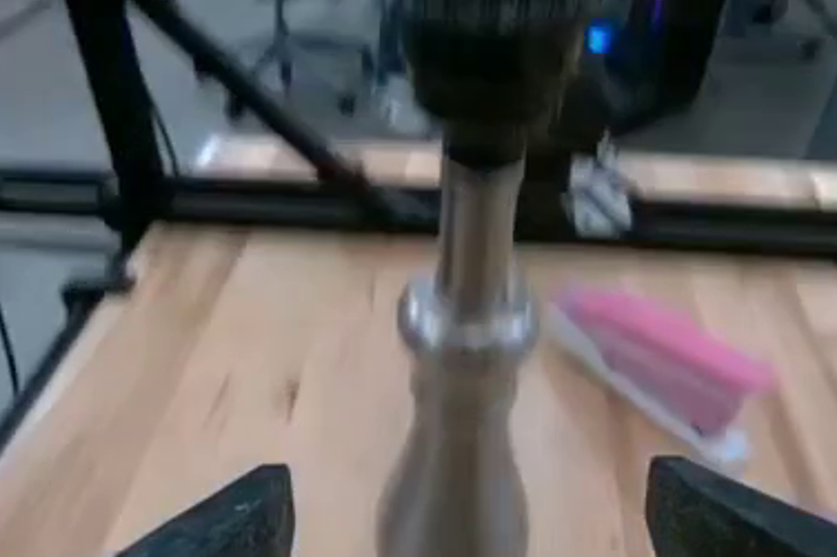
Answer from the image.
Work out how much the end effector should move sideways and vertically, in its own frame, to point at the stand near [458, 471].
0.7 centimetres right, then 5.3 centimetres down
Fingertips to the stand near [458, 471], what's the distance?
11.9 centimetres
